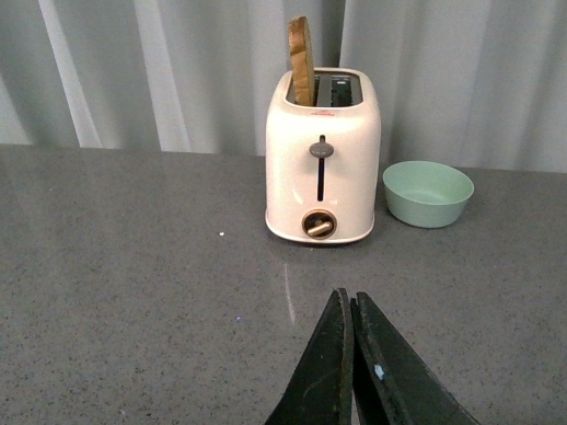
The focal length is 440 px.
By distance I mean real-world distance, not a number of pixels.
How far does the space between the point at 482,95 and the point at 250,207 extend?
393mm

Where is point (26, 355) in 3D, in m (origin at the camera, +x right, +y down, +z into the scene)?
(-0.230, 0.129, 0.402)

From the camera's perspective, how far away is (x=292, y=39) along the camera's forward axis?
488 mm

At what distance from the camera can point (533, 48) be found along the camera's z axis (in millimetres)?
615

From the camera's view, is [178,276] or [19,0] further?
[19,0]

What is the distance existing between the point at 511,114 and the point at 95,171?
0.680 meters

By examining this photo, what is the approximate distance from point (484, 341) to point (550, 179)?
421mm

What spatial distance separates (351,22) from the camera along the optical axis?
0.604m

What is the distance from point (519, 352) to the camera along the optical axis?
0.387 meters

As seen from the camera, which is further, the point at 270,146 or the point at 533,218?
the point at 533,218

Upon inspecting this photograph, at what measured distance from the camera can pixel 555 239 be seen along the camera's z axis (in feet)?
1.772

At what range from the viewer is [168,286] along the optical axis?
0.477 metres

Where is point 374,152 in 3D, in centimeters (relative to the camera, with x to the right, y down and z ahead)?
(9.9, -6.5, 47.0)

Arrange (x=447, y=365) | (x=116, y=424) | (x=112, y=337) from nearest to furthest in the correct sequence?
(x=116, y=424), (x=447, y=365), (x=112, y=337)

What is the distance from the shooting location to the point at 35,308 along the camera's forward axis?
45.4 cm

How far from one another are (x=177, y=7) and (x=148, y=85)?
14.6cm

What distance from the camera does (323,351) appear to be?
76 millimetres

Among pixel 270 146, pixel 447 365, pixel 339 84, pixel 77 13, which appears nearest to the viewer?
pixel 447 365

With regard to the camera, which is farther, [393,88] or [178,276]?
[393,88]

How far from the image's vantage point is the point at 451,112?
26.42 inches

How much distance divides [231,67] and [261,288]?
0.402 metres

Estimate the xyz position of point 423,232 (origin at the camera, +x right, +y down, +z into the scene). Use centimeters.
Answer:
(18.1, 2.6, 55.7)

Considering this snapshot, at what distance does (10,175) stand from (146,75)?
0.891ft
